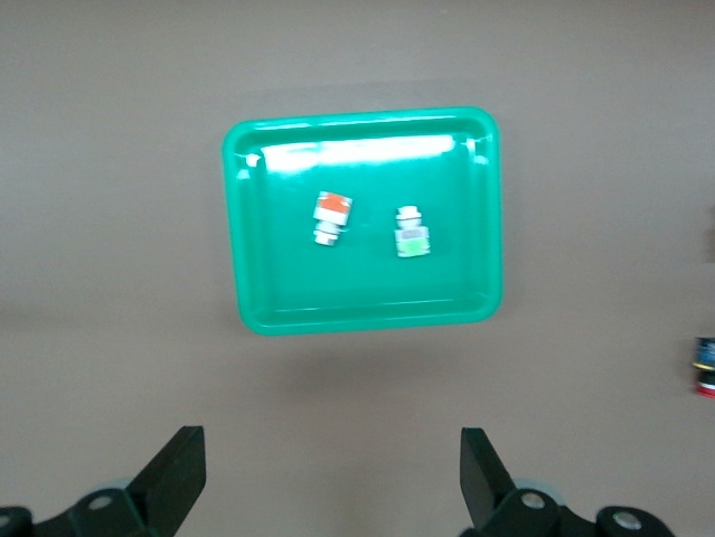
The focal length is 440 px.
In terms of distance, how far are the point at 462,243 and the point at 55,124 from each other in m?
0.53

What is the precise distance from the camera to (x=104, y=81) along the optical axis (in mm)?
532

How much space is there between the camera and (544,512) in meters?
0.10

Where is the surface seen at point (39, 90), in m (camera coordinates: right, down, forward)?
(-0.390, -0.219, 0.533)

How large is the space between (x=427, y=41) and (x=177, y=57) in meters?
0.31

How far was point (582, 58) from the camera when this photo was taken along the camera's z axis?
53.1cm

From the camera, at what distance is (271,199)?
0.55m

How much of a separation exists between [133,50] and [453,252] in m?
0.47

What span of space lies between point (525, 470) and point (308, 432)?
313mm

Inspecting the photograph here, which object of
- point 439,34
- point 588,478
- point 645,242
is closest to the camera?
point 439,34

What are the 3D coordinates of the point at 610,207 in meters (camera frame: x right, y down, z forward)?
(0.328, -0.079, 0.557)

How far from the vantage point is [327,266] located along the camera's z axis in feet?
1.86

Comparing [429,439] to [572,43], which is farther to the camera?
[429,439]

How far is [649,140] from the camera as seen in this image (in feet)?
1.79

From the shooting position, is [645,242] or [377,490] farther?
[377,490]

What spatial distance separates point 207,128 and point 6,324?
0.38 metres

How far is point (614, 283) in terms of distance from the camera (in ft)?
1.87

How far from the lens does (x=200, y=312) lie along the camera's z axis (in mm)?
574

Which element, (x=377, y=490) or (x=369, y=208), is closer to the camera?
(x=369, y=208)

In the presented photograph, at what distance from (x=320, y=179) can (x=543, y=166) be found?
28.4 centimetres

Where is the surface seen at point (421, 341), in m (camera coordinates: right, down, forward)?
(0.086, 0.098, 0.581)

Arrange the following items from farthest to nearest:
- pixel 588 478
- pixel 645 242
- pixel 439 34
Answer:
pixel 588 478
pixel 645 242
pixel 439 34

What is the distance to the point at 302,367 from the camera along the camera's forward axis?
1.918 feet
